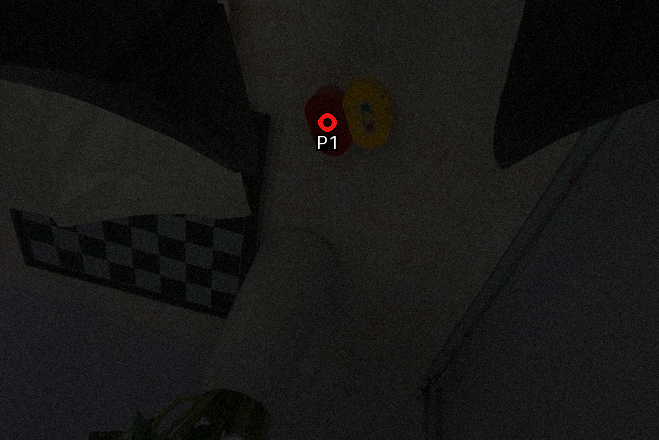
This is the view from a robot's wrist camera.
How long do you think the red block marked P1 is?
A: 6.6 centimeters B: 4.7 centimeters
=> A
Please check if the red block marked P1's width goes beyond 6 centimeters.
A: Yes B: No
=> B
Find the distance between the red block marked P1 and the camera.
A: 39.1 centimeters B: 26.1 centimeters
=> A
